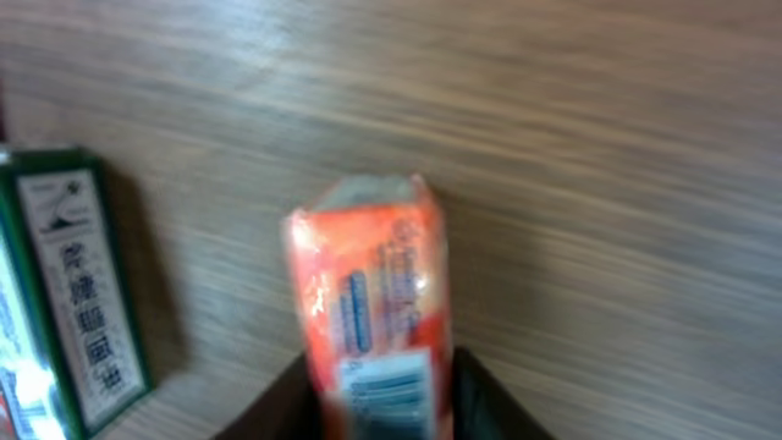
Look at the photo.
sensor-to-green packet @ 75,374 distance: 4.8 inches.
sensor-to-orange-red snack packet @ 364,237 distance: 2.7 inches.
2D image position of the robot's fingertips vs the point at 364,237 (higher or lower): Lower.
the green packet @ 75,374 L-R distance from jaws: Left 3.8 inches.
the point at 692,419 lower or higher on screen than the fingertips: Lower.
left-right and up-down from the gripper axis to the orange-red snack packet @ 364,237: Left 0.1 inches; up 1.5 inches.
